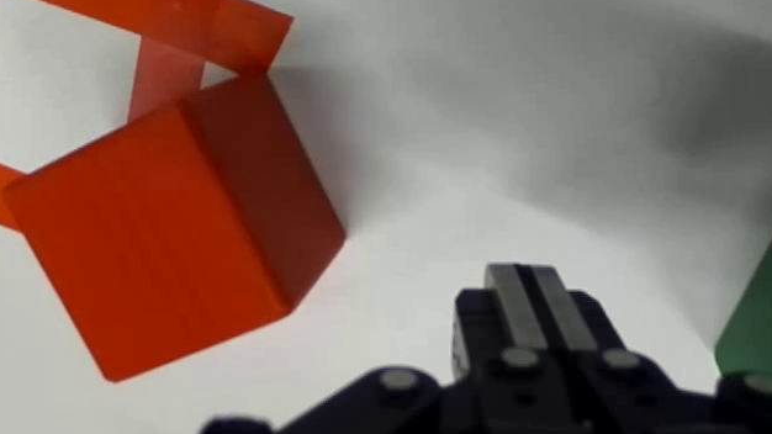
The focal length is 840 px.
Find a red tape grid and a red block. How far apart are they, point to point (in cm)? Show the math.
Red tape grid: at (197, 24), depth ≈ 21.1 cm
Red block: at (180, 227), depth ≈ 17.2 cm
Difference in the image plane ≈ 5.1 cm
Depth difference = 21.1 − 17.2 = 3.9 cm
Straight-line distance = √(difference in the image plane² + depth difference²) = √(5.1² + 3.9²) = 6.4 cm
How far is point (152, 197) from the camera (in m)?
0.172
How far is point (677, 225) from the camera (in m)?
0.200
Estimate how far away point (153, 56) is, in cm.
21.7
